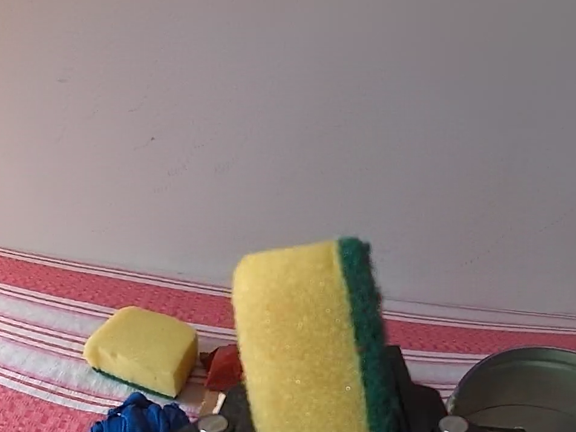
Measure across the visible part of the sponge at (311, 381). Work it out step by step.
Real size ≈ 3.6 cm
Edge pixels: (247, 394), (388, 367)
Size in the image = √((388 - 247)² + (394 - 367)²) = 144 px
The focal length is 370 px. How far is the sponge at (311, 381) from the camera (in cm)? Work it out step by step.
Distance = focal length × real size / size in the image = 370 × 3.6 / 144 = 9.2 cm
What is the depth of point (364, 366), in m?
0.09
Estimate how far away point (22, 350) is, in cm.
22.2
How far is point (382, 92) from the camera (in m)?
0.34
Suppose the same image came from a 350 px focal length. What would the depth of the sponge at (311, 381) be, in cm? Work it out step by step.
Distance = focal length × real size / size in the image = 350 × 3.6 / 144 = 8.8 cm
